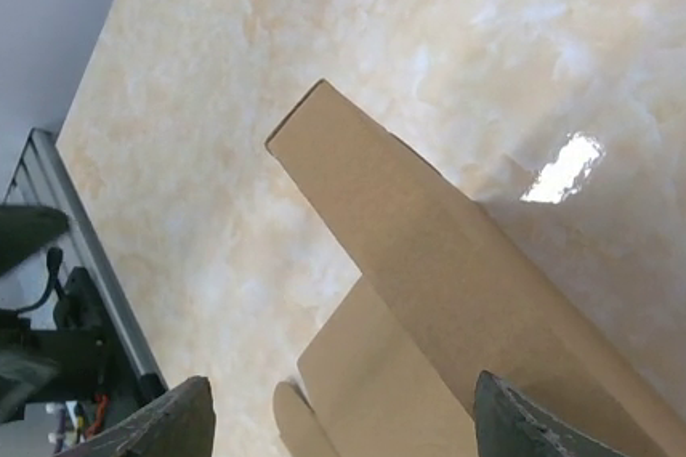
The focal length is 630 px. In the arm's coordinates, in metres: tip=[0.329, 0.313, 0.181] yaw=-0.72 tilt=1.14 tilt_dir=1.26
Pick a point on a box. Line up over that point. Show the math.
Box: pixel (447, 305)
Going straight down, the gripper lands at: (594, 383)
Gap right in the image ~ 0.007 m (as if seen from straight overhead; perspective puts the point's pixel left of the landing spot)
Gap up in the image ~ 0.022 m
Image right, in the arm's axes = (cos(yaw), sin(yaw)) = (cos(-0.72), sin(-0.72)) = (0.752, -0.659)
Image up, in the arm's axes = (-sin(yaw), cos(yaw)) = (0.659, 0.752)
Move = gap right * image right + gap up * image up = 0.007 * (0.752, -0.659) + 0.022 * (0.659, 0.752) = (0.020, 0.012) m
New position = tip + move = (0.329, 0.313) + (0.020, 0.012) = (0.349, 0.325) m
Length of the move = sqrt(0.020**2 + 0.012**2) = 0.023 m
Already lined up (within 0.02 m)? 0.023 >= 0.02, so no
